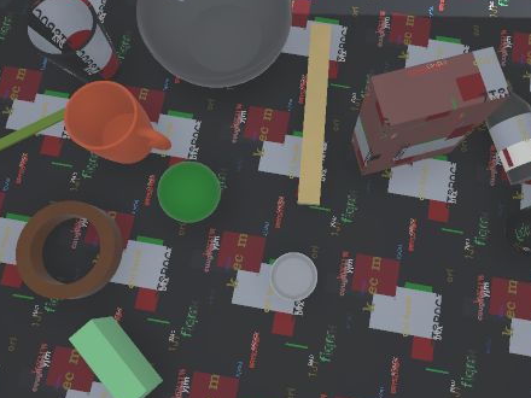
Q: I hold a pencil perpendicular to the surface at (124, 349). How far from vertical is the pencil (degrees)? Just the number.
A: 90
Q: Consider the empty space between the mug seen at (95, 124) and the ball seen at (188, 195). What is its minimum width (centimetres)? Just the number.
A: 2.1
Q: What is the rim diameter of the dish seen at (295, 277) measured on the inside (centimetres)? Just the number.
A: 4.9
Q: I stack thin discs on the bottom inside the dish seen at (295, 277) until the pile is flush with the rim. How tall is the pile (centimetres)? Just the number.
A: 0.6
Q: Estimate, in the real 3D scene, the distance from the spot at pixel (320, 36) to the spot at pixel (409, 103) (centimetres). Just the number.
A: 23.3
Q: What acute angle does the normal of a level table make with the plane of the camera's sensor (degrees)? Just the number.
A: 78
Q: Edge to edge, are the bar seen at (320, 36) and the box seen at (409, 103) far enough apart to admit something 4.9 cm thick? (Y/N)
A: N
